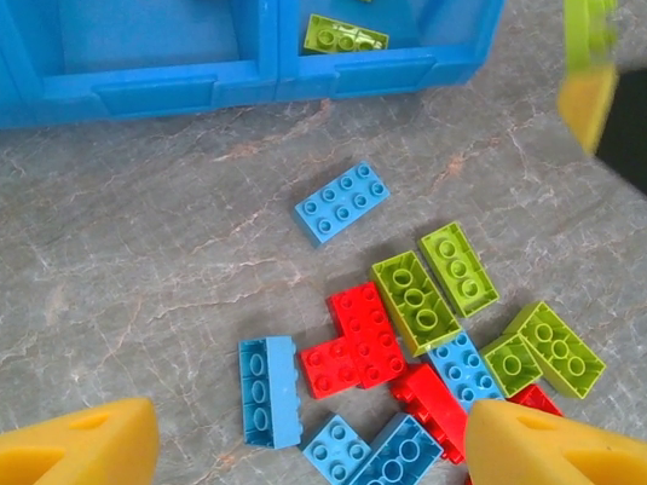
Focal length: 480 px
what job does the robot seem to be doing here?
sorting toy bricks by colour
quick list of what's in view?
red, blue and green toy bricks, blue bins, yellow gripper fingers
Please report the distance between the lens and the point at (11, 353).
28.1 cm
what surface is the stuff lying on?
grey marble-look surface
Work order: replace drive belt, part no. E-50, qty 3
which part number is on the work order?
The part number is E-50.
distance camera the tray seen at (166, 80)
28.8 cm
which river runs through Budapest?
The Danube runs through Budapest.
